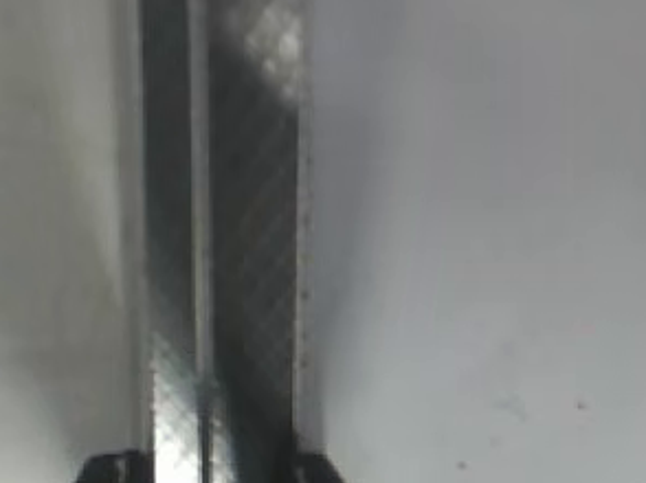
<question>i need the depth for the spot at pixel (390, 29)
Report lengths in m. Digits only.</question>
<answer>0.105</answer>
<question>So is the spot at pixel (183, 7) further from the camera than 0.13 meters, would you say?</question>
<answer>no</answer>
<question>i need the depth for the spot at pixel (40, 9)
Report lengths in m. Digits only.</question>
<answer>0.098</answer>
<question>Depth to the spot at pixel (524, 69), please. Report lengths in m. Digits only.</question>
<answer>0.109</answer>
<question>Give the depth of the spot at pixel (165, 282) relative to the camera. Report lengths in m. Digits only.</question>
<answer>0.107</answer>
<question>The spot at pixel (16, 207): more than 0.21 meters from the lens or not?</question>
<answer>no</answer>
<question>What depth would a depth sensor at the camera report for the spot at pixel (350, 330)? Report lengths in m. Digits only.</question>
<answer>0.113</answer>
